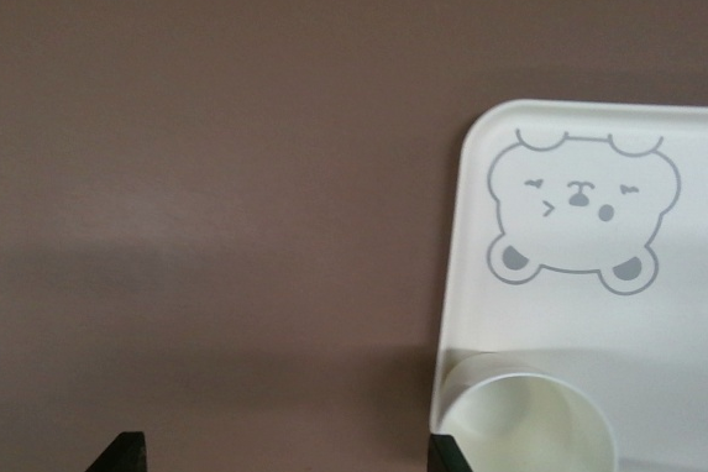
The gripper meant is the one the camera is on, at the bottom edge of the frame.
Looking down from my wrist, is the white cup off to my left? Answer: No
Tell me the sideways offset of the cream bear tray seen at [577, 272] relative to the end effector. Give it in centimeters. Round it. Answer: Laterally, the cream bear tray lies away from the gripper tips by 16 centimetres to the right.
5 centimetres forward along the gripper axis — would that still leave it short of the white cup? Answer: Yes
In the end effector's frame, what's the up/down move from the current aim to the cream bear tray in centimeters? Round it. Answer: In the gripper's frame, the cream bear tray sits relative to its pointing line, up or down, at 6 centimetres up.
